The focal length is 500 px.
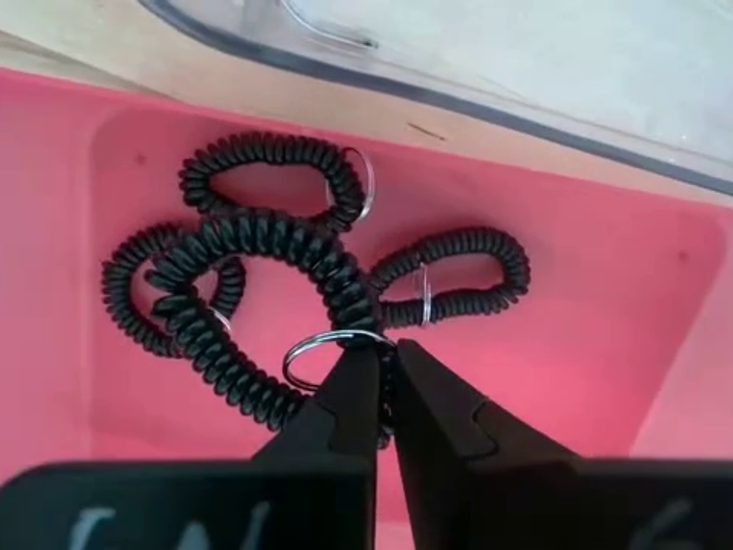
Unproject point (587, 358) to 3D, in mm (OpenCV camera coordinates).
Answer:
(91, 35, 209)

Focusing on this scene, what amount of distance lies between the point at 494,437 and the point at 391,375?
0.100 ft

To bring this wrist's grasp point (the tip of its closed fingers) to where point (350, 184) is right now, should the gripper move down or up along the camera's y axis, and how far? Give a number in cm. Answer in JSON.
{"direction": "up", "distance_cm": 5.0}

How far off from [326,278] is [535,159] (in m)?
0.10

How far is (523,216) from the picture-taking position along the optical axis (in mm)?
182

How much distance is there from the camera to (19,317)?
18.0 cm

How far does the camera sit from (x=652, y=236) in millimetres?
190

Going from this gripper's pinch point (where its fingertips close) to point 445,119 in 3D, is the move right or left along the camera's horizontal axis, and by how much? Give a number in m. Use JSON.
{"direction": "right", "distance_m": 0.022}

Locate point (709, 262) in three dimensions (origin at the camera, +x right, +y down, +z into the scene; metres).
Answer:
(0.132, -0.005, 0.196)

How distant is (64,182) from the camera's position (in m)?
0.16

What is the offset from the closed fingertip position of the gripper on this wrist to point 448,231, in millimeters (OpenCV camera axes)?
(25, -35, 68)

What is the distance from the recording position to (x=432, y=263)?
0.602ft

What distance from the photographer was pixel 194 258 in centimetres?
10.8

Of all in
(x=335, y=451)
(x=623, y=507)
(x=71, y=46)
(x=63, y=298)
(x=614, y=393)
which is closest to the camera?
(x=623, y=507)

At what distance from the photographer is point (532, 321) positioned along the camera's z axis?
0.20m

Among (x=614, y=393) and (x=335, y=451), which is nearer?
(x=335, y=451)

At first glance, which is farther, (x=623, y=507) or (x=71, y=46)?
(x=71, y=46)

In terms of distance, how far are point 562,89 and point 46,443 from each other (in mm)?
244

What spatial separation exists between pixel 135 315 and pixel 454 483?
5.77 inches

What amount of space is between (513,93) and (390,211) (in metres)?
0.06

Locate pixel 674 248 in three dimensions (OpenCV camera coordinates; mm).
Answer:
(117, -10, 193)

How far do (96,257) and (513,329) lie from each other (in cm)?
16.1

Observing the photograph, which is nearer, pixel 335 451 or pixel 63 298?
pixel 335 451

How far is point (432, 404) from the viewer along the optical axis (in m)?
0.07

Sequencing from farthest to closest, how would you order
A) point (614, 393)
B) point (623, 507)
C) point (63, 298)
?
point (614, 393) → point (63, 298) → point (623, 507)

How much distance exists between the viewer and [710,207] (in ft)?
0.62

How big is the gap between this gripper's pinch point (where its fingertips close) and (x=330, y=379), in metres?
0.03
